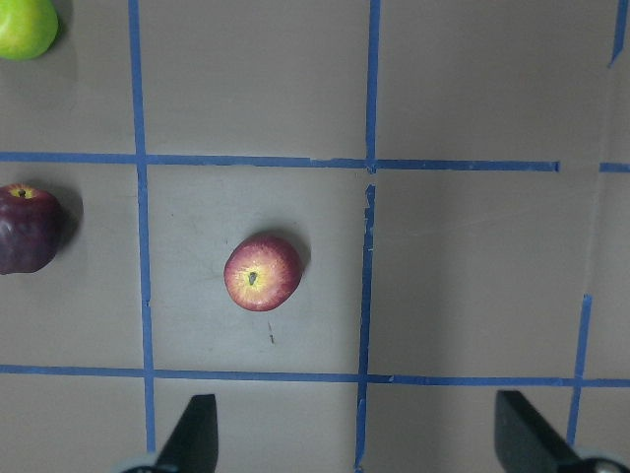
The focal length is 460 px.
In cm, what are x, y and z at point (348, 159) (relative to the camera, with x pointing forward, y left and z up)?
(47.4, -3.3, 8.2)

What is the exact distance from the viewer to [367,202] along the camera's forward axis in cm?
48.1

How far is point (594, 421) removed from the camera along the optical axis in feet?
1.701

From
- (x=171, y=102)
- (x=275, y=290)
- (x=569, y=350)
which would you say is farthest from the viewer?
(x=569, y=350)

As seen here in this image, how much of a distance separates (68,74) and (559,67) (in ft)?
1.630

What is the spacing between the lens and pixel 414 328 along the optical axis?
50.3 cm

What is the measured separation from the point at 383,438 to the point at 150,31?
50.4cm

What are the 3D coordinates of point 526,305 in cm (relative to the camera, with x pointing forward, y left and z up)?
(49.7, -22.7, -7.4)

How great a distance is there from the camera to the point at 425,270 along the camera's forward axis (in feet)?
1.614

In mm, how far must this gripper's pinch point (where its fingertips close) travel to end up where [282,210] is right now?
339

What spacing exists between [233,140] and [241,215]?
0.256 feet

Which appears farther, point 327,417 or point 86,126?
point 327,417

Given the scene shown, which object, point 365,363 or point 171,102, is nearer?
point 171,102

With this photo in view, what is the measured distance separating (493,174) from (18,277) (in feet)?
1.717

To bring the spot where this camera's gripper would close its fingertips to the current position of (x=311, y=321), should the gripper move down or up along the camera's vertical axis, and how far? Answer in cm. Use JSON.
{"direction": "down", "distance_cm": 3.4}

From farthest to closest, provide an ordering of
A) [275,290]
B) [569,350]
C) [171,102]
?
1. [569,350]
2. [171,102]
3. [275,290]

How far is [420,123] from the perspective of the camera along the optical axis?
46.7 centimetres

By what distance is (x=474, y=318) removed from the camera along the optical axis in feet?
1.640

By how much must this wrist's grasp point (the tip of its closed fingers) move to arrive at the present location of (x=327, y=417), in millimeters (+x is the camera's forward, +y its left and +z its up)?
(360, 1, -146)

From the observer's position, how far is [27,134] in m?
0.475

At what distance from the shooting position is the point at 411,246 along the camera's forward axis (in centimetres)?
48.8

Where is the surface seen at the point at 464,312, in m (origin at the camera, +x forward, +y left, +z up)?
(0.499, -0.160, -0.081)

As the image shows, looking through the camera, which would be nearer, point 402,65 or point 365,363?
point 402,65

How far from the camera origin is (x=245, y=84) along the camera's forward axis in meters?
0.463

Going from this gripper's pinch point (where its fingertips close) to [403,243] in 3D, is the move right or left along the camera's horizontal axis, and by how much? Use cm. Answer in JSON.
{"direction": "right", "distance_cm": 7.9}

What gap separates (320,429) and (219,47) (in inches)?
16.80
